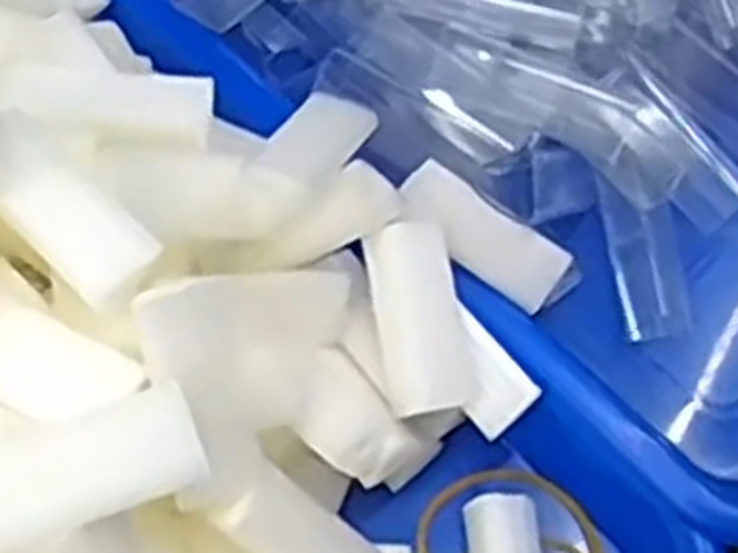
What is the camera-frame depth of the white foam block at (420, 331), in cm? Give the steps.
Edge pixels: (399, 220), (438, 412)
Actual size parallel to the image plane: about 4.7 cm
Size in the image = sqrt((438 - 399)^2 + (412 - 220)^2) = 196 px
Focal length: about 1260 px
Depth = focal length * actual size / size in the image = 1260 * 4.7 / 196 = 30.2 cm
